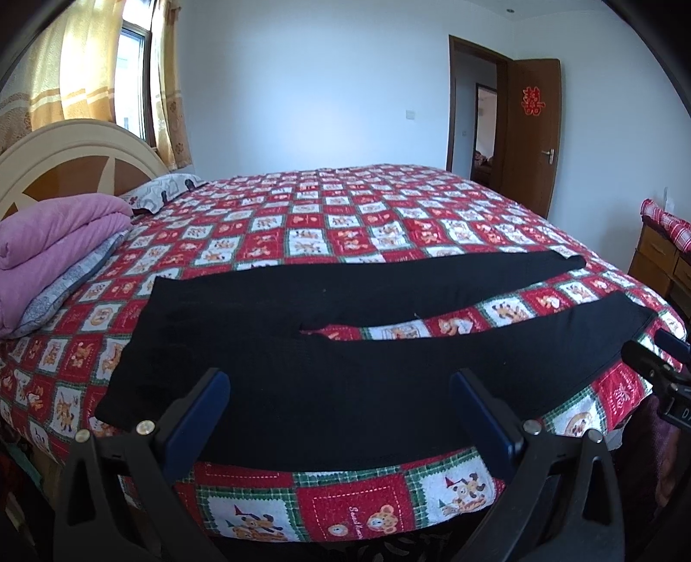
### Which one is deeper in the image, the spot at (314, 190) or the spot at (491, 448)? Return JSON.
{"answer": "spot at (314, 190)"}

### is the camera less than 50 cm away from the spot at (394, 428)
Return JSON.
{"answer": true}

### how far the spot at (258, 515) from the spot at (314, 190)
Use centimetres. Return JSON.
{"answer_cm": 97.1}

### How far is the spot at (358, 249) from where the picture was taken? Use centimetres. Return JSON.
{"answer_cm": 52.5}

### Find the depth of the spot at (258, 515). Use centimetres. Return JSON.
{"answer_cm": 16.4}

